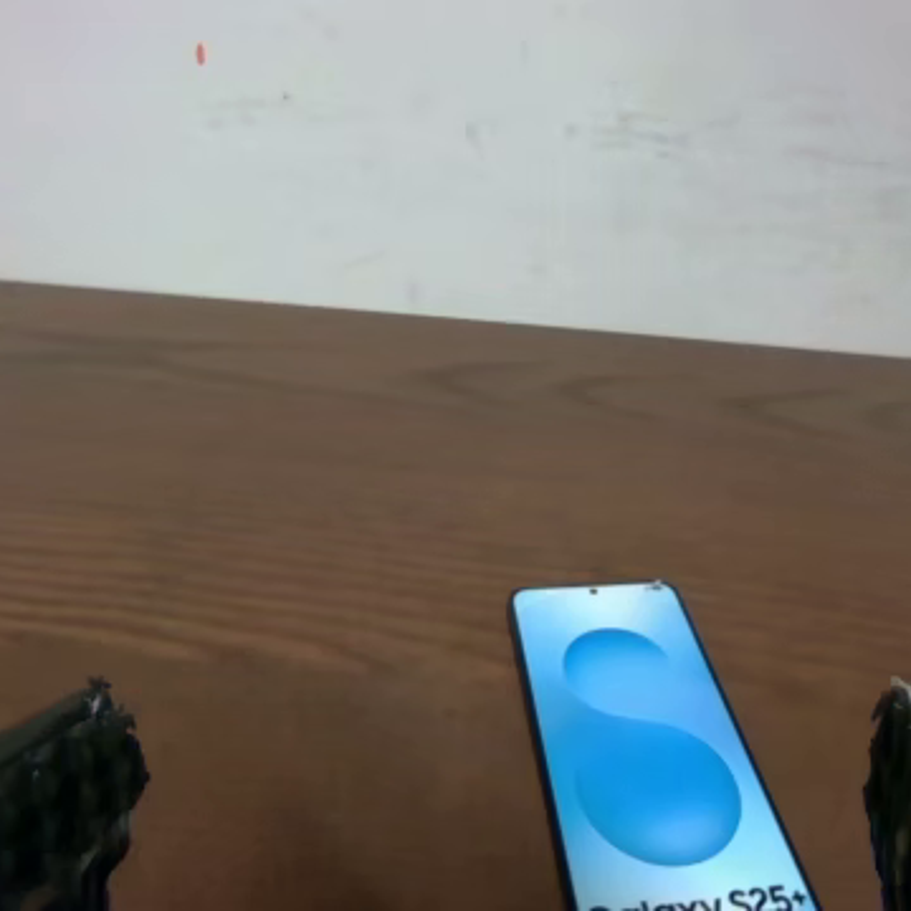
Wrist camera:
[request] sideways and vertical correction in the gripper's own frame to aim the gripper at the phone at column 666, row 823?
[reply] 2.0 inches right; 5.9 inches down.
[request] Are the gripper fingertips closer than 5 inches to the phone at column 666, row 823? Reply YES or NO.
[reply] NO.
